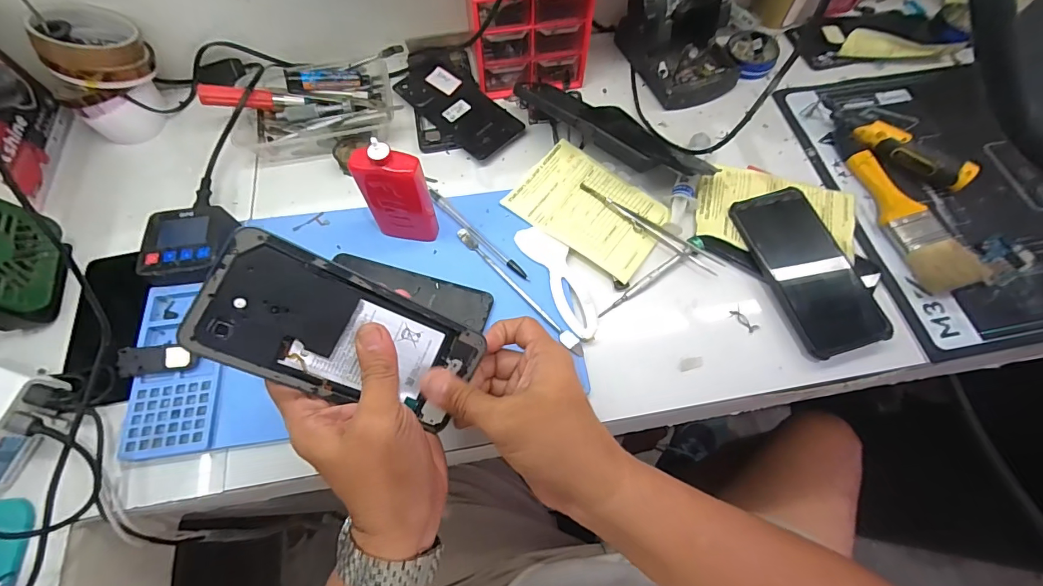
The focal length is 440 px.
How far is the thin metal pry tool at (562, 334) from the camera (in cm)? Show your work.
Edges: (459, 230), (582, 353)
Real span across the view ≈ 16.2 cm
Span in pixels = √((582 − 459)² + (353 − 230)²) = 174 px
Depth = focal length × real span / span in pixels = 440 × 16.2 / 174 = 41.0 cm
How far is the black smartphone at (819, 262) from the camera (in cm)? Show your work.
Edges: (764, 194), (856, 349)
Real span across the view ≈ 16.9 cm
Span in pixels = √((856 − 764)² + (349 − 194)²) = 180 px
Depth = focal length × real span / span in pixels = 440 × 16.9 / 180 = 41.3 cm
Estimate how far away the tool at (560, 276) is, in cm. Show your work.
Edges: (524, 229), (593, 338)
Real span across the view ≈ 12.2 cm
Span in pixels = √((593 − 524)² + (338 − 229)²) = 129 px
Depth = focal length × real span / span in pixels = 440 × 12.2 / 129 = 41.6 cm
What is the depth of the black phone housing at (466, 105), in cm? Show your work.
Edges: (408, 60), (506, 145)
Real span across the view ≈ 15.2 cm
Span in pixels = √((506 − 408)² + (145 − 60)²) = 130 px
Depth = focal length × real span / span in pixels = 440 × 15.2 / 130 = 51.4 cm
